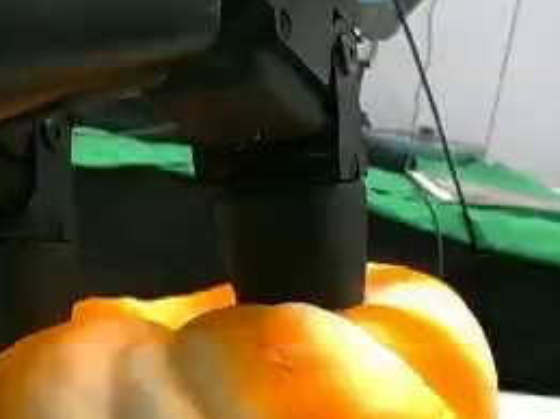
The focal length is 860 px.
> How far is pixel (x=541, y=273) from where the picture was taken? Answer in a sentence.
Relative to the camera, pixel (x=541, y=273) sits at a depth of 33.7 inches.
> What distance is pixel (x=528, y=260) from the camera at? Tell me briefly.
By my estimate, pixel (x=528, y=260) is 33.6 inches from the camera.
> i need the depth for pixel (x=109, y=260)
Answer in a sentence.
The distance from the camera to pixel (x=109, y=260) comes out to 31.7 inches.
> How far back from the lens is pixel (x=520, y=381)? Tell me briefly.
The photo places pixel (x=520, y=381) at a depth of 34.1 inches.
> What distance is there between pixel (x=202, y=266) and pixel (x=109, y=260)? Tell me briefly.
Pixel (x=202, y=266) and pixel (x=109, y=260) are 3.5 inches apart.
